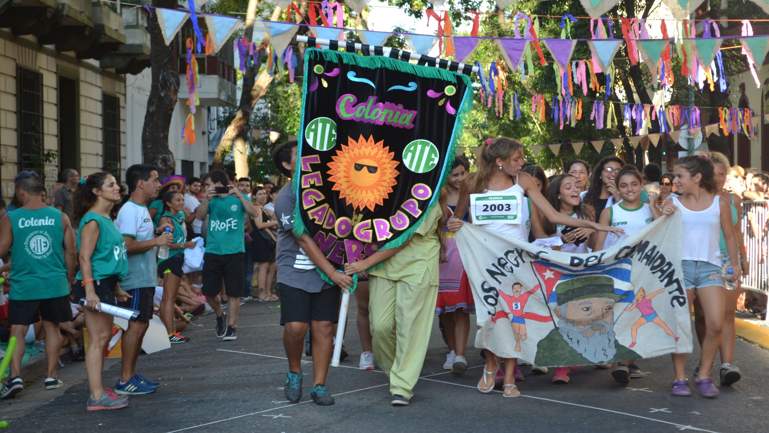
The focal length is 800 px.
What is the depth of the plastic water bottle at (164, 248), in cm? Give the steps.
Endpoints: (167, 226), (162, 260)
Real size ≈ 29.4 cm
Size in pixels = sqrt((167 - 162)^2 + (260 - 226)^2) = 34 px
Distance from the camera = focal length * real size / size in pixels = 800 * 29.4 / 34 = 691.8 cm
